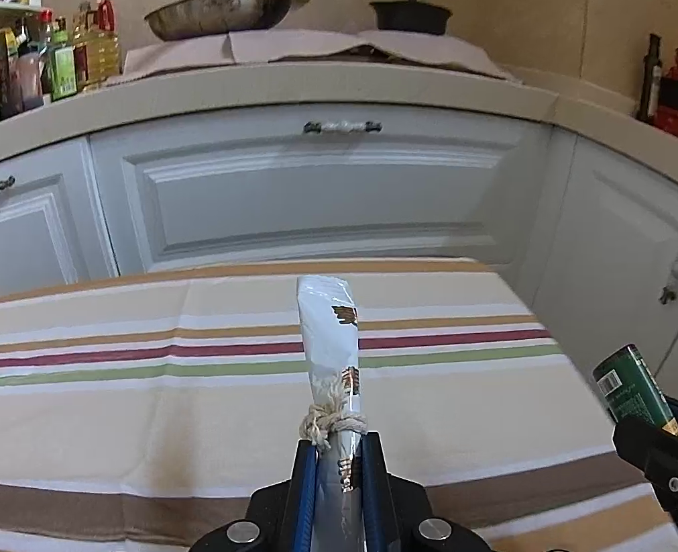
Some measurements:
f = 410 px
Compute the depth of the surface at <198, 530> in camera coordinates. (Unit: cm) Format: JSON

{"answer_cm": 16}

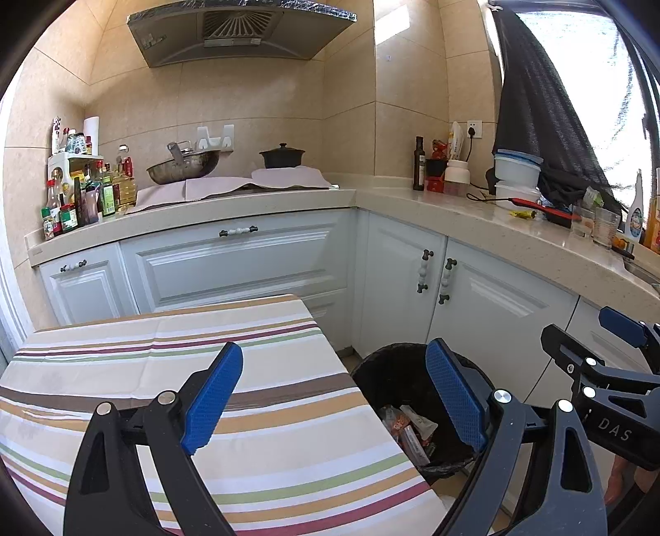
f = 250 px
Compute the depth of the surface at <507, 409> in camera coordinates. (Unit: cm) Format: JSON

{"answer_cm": 6}

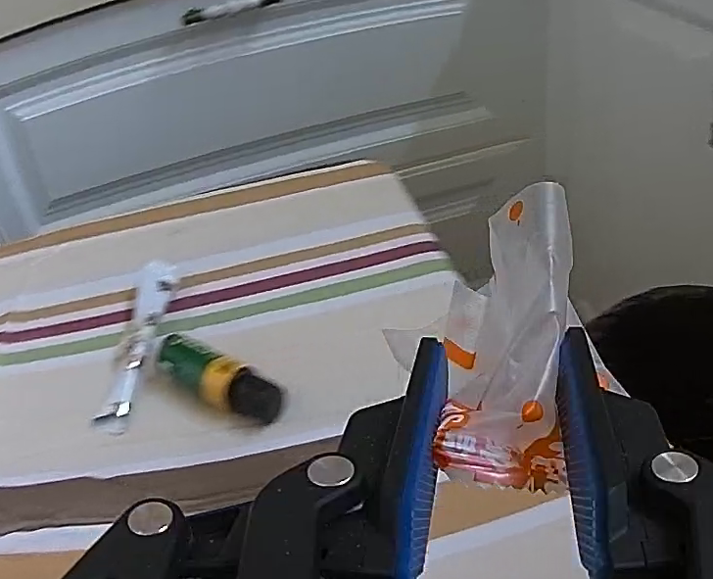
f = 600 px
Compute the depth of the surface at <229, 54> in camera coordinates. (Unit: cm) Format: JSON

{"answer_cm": 67}

